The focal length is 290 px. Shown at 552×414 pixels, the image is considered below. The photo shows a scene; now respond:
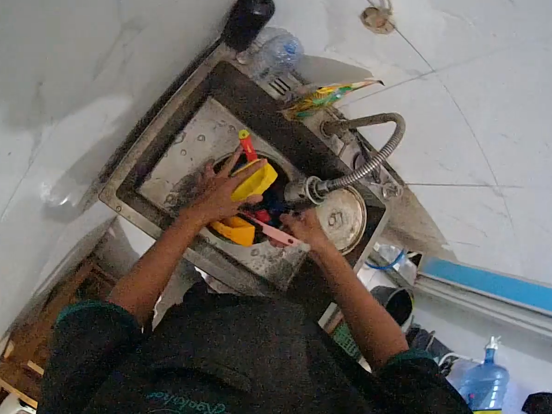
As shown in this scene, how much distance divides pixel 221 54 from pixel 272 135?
0.267m

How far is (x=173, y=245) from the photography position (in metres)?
0.457

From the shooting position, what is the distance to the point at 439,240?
2.959 ft

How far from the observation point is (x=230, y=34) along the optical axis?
500 millimetres

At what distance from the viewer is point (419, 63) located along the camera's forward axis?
1.242 ft

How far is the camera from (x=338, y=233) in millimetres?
672

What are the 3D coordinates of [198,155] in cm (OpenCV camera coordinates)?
(-20.0, -13.5, 70.8)

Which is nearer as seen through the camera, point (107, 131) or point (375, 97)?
point (107, 131)

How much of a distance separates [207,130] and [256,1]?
1.252 feet

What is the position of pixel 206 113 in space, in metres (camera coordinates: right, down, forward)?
(-0.179, -0.246, 0.701)

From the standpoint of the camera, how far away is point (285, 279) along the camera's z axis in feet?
2.698

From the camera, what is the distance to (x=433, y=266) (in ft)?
5.131

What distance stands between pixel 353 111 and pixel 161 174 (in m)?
0.487

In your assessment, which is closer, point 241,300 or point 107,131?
point 107,131

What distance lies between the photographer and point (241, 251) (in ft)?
2.625

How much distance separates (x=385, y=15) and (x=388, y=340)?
49.7 centimetres

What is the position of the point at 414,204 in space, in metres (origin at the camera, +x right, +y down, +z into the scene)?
(0.422, -0.008, 0.793)

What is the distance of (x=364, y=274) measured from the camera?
5.227ft

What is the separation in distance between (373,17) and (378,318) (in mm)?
464

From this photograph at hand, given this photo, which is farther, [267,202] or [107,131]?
[267,202]

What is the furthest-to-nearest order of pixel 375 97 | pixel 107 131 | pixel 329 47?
pixel 375 97 → pixel 329 47 → pixel 107 131

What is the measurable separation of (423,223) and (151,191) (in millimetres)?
847

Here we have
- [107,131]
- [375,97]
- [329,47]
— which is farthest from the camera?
[375,97]
